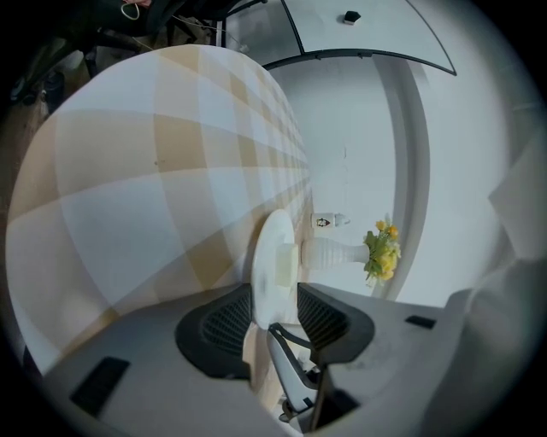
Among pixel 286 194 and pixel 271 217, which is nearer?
pixel 271 217

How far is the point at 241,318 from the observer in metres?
0.077

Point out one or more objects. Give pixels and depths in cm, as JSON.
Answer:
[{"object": "plate", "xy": [274, 255], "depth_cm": 14.1}]

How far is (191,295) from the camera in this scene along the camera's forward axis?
64mm

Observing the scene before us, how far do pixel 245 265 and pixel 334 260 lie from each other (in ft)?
1.037

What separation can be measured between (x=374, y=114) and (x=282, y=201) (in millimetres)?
970

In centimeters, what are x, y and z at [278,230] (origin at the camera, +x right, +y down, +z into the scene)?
(0.6, 1.5, 14.9)

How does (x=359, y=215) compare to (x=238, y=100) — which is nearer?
(x=238, y=100)

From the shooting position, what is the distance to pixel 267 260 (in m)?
0.129

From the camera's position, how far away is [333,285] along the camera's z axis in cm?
100.4

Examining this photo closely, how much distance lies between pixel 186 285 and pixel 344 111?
1.058 meters

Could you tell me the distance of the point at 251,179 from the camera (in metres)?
0.134

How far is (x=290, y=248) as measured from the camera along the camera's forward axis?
14.2 cm

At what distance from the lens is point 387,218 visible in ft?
1.025

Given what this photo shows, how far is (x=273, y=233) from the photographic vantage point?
0.461ft

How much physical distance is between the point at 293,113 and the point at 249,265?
1.718ft

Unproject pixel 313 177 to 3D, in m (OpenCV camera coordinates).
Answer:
(0.265, -0.275, 0.814)
